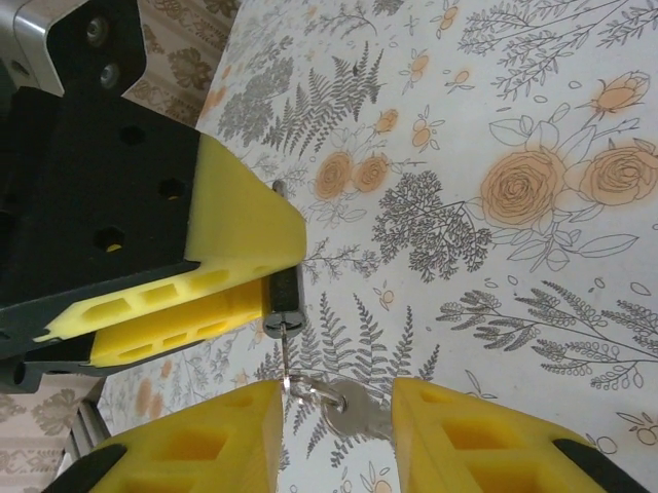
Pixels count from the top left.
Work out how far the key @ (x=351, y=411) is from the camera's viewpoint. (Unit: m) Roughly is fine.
The key @ (x=351, y=411) sits about 0.22 m away.
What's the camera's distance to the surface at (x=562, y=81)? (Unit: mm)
195 mm from the camera.
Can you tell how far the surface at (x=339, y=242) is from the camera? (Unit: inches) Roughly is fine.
11 in or so.
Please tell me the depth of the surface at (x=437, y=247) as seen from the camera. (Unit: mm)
Close to 220 mm.
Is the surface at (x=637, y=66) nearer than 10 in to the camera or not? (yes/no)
Yes
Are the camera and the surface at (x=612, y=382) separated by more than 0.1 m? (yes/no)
Yes
